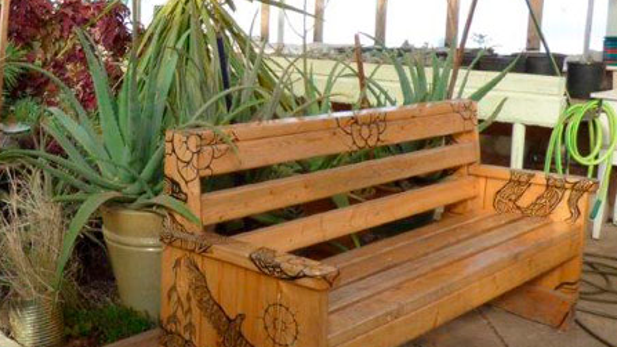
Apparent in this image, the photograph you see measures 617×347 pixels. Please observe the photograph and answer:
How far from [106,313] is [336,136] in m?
0.88

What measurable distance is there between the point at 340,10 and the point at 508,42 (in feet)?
6.52

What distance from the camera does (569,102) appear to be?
4799 millimetres

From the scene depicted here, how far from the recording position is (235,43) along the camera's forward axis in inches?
118

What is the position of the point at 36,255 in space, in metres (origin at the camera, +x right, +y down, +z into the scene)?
(-0.75, 0.23, 2.02)

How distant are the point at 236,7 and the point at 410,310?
1.43m

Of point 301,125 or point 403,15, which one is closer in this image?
point 301,125

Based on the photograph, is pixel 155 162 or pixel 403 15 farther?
pixel 403 15

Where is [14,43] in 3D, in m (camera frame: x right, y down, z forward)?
(-1.39, -0.61, 3.40)

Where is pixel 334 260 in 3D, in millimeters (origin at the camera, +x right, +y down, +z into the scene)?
(75, 268, 2426)

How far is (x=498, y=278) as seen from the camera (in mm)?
2511

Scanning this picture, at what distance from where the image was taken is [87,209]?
1.95m

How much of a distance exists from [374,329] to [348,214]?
22.5 inches

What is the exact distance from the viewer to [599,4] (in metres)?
5.88

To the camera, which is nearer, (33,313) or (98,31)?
(33,313)

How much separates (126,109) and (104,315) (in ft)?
2.00

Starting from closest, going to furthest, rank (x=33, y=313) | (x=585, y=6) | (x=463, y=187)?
(x=33, y=313) → (x=463, y=187) → (x=585, y=6)

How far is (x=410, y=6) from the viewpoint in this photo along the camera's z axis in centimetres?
707

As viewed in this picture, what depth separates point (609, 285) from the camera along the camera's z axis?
387 centimetres

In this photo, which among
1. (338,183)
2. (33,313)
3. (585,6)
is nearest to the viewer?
(33,313)

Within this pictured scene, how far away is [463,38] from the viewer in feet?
11.1

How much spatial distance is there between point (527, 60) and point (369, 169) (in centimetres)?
274

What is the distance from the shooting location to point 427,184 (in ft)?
10.3
